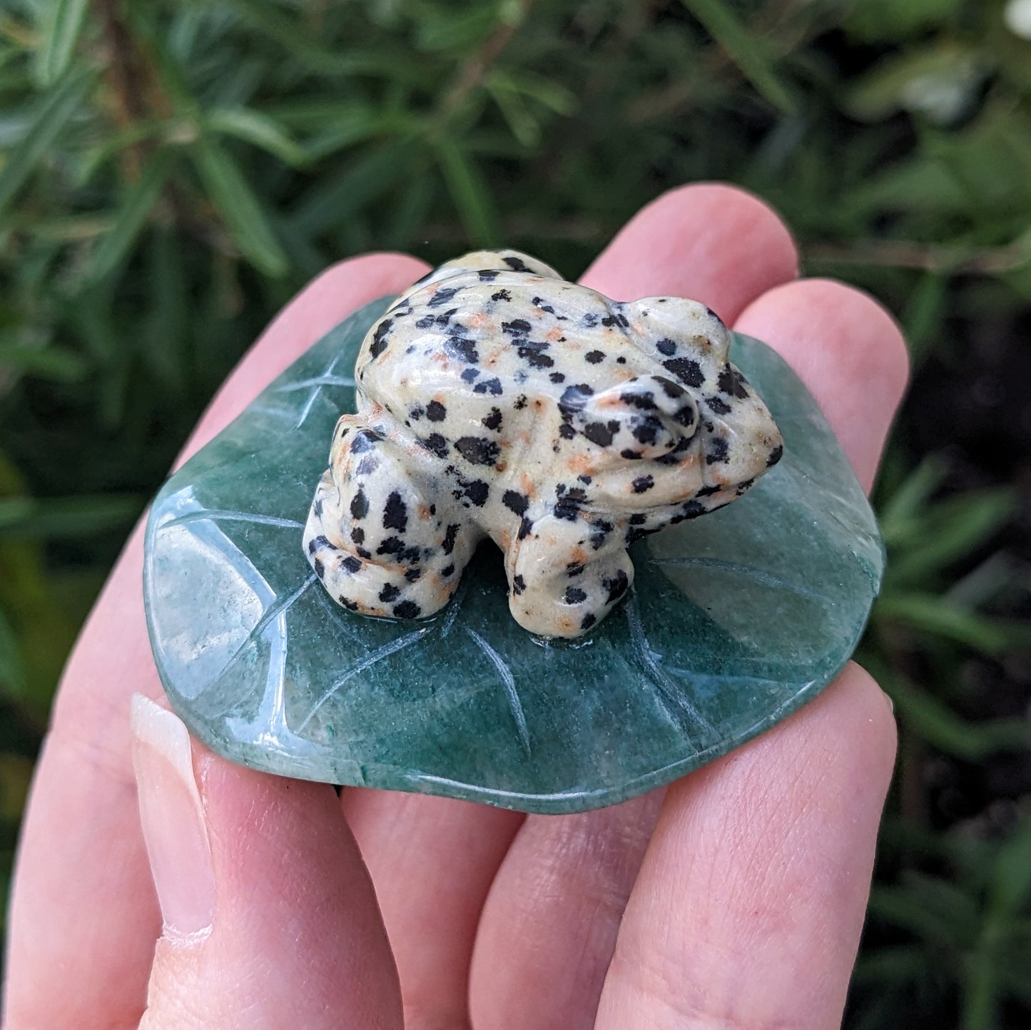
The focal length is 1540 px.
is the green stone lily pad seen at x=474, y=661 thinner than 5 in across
Yes.
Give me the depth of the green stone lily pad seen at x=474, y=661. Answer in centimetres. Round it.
12 cm.
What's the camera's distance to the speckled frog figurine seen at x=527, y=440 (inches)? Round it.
4 in.
